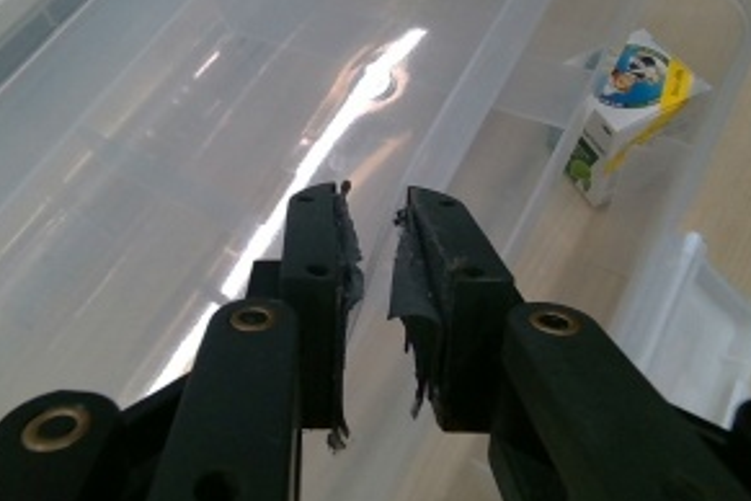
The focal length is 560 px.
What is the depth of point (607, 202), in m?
0.294
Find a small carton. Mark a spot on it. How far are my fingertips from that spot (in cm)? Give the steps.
Where the fingertips would meet: at (376, 238), depth ≈ 11.2 cm
Small carton: at (649, 83), depth ≈ 24.4 cm
Ahead = object depth - fingertip depth = 24.4 - 11.2 = 13.2 cm
Right of the fingertips ≈ 13.3 cm
Down from the fingertips ≈ -6.0 cm
Total distance = √(ahead² + right² + down²) = √(13.2² + 13.3² + (-6.0)²) = 19.7 cm
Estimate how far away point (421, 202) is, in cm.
10.3
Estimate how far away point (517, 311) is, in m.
0.075
